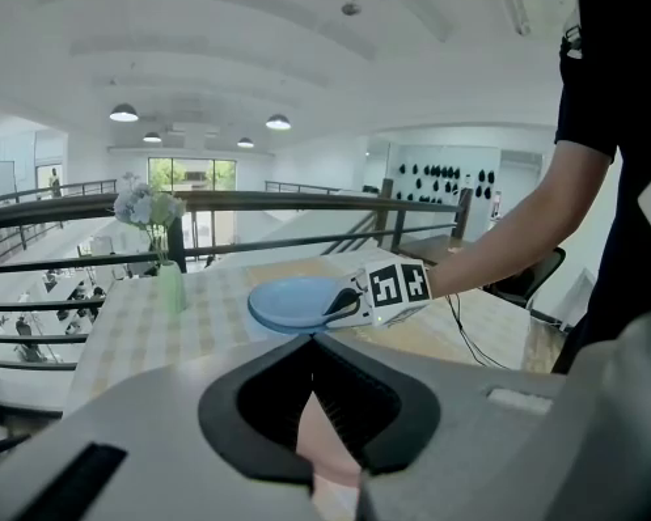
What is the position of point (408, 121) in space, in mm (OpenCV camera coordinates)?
(1382, -2213, 2631)

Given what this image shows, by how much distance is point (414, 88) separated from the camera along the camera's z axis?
2.289 metres

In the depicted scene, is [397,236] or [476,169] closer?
[397,236]

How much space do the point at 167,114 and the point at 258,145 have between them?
2.563 metres

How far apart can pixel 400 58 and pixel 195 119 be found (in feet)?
15.804

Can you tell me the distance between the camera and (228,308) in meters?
0.477

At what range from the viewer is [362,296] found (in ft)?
1.114

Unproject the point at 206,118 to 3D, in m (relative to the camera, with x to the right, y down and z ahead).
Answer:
(-2.995, -3.511, 3.712)

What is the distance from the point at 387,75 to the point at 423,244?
3.191m

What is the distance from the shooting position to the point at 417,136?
3.426 meters

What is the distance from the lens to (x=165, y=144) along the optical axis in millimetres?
3890

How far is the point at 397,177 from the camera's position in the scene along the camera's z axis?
4553 mm

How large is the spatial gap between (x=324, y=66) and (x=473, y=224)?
419.9 centimetres

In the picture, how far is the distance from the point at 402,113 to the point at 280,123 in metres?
2.364

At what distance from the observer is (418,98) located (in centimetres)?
233.7

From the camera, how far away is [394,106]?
266.6 cm

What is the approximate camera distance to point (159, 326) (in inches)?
14.25

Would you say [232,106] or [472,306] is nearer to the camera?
[472,306]

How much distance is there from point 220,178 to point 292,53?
3.674 meters

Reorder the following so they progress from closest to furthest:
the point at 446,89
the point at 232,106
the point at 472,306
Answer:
the point at 472,306 → the point at 446,89 → the point at 232,106

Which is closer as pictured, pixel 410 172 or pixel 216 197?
pixel 216 197

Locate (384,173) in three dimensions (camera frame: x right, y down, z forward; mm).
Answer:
(1481, -2116, 4513)

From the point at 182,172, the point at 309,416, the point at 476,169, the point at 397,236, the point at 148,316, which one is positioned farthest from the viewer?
the point at 182,172
